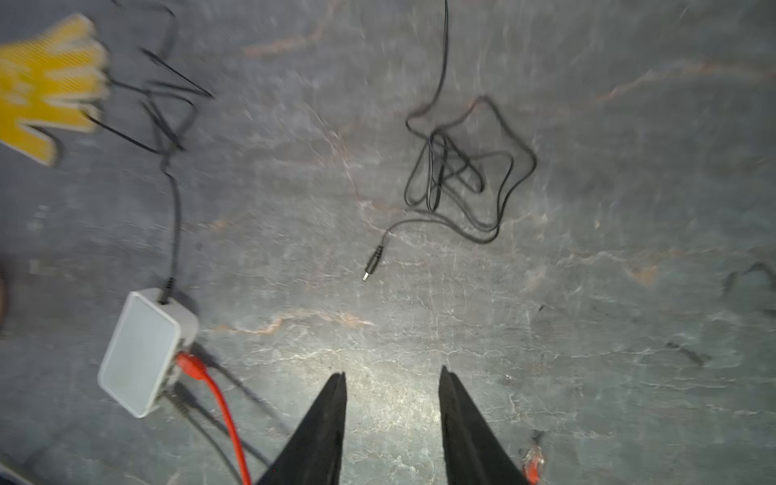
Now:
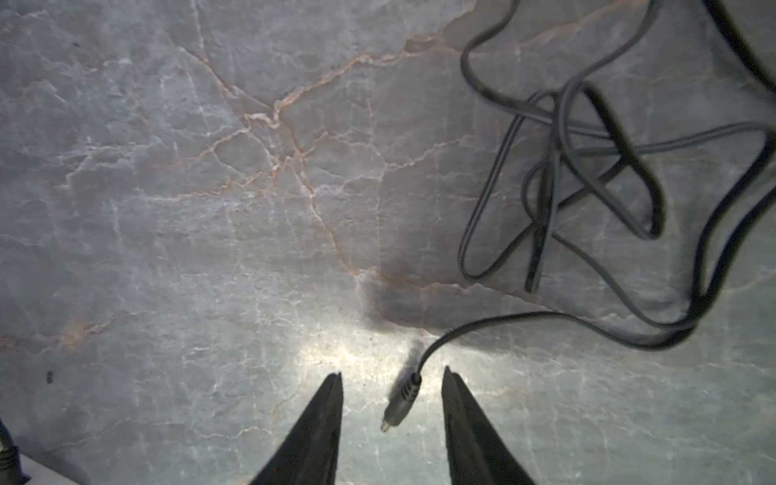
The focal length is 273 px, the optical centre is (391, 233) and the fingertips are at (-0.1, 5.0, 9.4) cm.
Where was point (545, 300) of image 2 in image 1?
[440, 217]
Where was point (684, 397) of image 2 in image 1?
[497, 270]
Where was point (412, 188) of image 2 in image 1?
[390, 168]
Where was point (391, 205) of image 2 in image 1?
[381, 174]
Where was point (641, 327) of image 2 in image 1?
[479, 235]
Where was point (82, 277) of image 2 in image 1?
[234, 196]
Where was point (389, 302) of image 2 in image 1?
[374, 217]
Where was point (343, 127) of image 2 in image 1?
[365, 141]
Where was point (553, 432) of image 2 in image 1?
[441, 286]
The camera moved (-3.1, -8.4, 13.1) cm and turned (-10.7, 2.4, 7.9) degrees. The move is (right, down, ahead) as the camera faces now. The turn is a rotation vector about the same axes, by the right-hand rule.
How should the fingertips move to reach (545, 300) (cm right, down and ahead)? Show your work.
Same point in image 1: (440, 217)
Lens distortion: small
Without the rotation = (440, 217) rotated by (10.7, -2.4, -7.9) degrees = (423, 159)
Shift in y = 159 - 300 = -141 px
Pixels from centre = 159 - 233 = -74 px
Depth = (focal length × move down - pixels from centre × move ahead) / shift = (273 × (-8.4) - (-74) × 13.1) / (-141) = (-2293.2 - (-969.4)) / (-141) = -1323.8 / (-141) = 9.4 cm
Right of the camera = (x - centre x) × depth / focal length = (545 - 391) × 9.4 / 273 = 5.3 cm
Down from the camera = (y - centre y) × depth / focal length = (300 - 233) × 9.4 / 273 = 2.3 cm
From the fingertips = (right, down, depth) - fingertips = (5.3, 2.3, 9.4) - (-0.1, 5.0, 9.4) = (5.4, -2.7, 0.0) cm
Between the fingers? no
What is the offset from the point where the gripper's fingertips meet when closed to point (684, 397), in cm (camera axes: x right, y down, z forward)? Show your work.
Same point in image 1: (497, 270)
Lens distortion: small
Without the rotation = (497, 270) rotated by (10.7, -2.4, -7.9) degrees = (484, 205)
Shift in x = 484 - 684 = -200 px
Pixels from centre = 484 - 391 = 93 px
Depth = (focal length × move right - pixels from centre × move ahead) / shift = (273 × (-3.1) - 93 × 13.1) / (-200) = (-846.3 - 1218.3) / (-200) = -2064.6 / (-200) = 10.3 cm
Right of the camera ≈ 11.0 cm
Down from the camera ≈ 5.8 cm
From the fingertips = (right, down, depth) - fingertips = (11.0, 5.8, 10.3) - (-0.1, 5.0, 9.4) = (11.1, 0.8, 0.9) cm
Between the fingers? no
